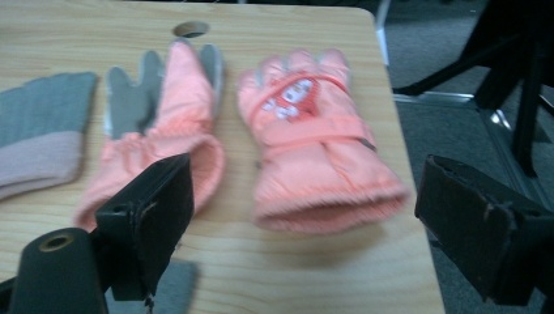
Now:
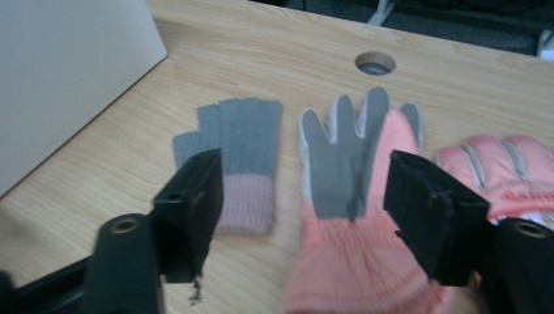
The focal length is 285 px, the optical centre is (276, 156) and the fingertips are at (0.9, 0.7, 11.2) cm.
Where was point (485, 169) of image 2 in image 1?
[263, 74]
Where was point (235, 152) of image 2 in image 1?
[39, 120]
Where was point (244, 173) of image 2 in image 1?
[47, 133]
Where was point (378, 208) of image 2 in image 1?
[166, 117]
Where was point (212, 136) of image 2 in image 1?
[13, 113]
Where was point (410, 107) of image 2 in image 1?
[208, 47]
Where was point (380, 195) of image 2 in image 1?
[169, 108]
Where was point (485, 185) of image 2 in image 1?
[263, 83]
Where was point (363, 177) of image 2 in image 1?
[157, 101]
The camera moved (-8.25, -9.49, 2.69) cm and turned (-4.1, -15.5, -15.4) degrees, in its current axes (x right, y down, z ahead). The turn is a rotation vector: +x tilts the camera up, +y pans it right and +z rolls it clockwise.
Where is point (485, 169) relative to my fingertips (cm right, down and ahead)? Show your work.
Same point in image 1: (263, 74)
Lens distortion: small
With the camera's turn undone = (263, 74) rotated by (4.1, 15.5, 15.4) degrees = (368, 58)
Shift in x = 368 - 485 = -117 px
Pixels from centre = 368 - 276 = 92 px
Depth = (focal length * move right - pixels from centre * move ahead) / shift = (285 * (-8.25) - 92 * 2.69) / (-117) = (-2351.25 - 247.48) / (-117) = -2598.73 / (-117) = 22.2 cm
Right of the camera: about 16.5 cm
Down from the camera: about 1.0 cm
Offset = (right, down, depth) - fingertips = (16.5, 1.0, 22.2) - (0.9, 0.7, 11.2) = (15.6, 0.3, 11.0) cm
Would the fingertips close on that exact spot? no
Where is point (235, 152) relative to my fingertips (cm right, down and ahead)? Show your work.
Same point in image 1: (39, 120)
Lens distortion: small
With the camera's turn undone = (39, 120) rotated by (4.1, 15.5, 15.4) degrees = (161, 62)
Shift in y = 62 - 152 = -90 px
Pixels from centre = 62 - 156 = -94 px
Depth = (focal length * move down - pixels from centre * move ahead) / shift = (285 * (-9.49) - (-94) * 2.69) / (-90) = (-2704.65 - (-252.86)) / (-90) = -2451.79 / (-90) = 27.2 cm
Right of the camera = (x - centre x) * depth / focal length = (235 - 276) * 27.2 / 285 = -3.9 cm
Down from the camera = (y - centre y) * depth / focal length = (152 - 156) * 27.2 / 285 = -0.4 cm
Offset = (right, down, depth) - fingertips = (-3.9, -0.4, 27.2) - (0.9, 0.7, 11.2) = (-4.8, -1.1, 16.0) cm
Would the fingertips close on that exact spot? no
